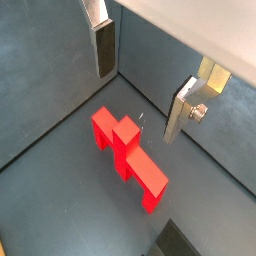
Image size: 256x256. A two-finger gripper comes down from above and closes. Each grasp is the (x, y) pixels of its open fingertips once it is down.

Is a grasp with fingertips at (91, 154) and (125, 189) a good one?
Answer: No

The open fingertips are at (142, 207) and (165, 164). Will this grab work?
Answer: No

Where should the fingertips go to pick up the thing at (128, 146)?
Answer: [[104, 152], [147, 145]]

